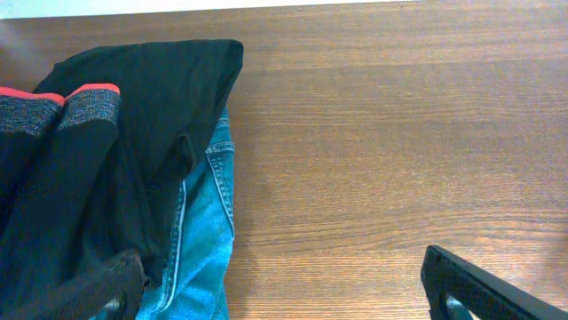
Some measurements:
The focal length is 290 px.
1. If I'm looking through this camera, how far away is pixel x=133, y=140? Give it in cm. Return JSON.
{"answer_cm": 26.9}
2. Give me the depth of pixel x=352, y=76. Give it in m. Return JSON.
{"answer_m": 0.442}
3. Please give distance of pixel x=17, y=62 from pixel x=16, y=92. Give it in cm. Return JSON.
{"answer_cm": 30.7}
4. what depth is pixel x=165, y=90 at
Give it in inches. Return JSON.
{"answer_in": 12.6}
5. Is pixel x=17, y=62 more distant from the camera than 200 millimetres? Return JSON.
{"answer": true}
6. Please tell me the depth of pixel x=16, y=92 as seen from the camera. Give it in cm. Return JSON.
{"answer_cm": 26.3}
